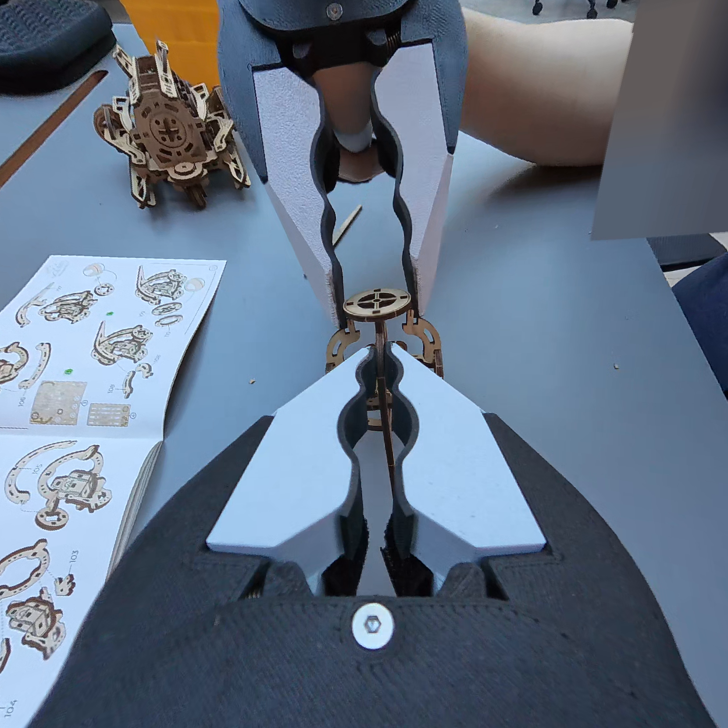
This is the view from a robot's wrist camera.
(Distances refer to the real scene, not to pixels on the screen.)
The distance of pixel (298, 217) from pixel (185, 408) is about fourteen centimetres.
The distance of pixel (647, 493) from pixel (721, 641) is about seven centimetres.
From where the picture was taken, pixel (33, 302) is about twenty-seven centimetres away.
A straight line from pixel (579, 397) to pixel (33, 302) would be thirty-eight centimetres long.
Behind pixel (647, 493), at a greater camera distance, sits pixel (579, 397), by three centimetres.
The distance from the camera to pixel (185, 408) is twenty-three centimetres.
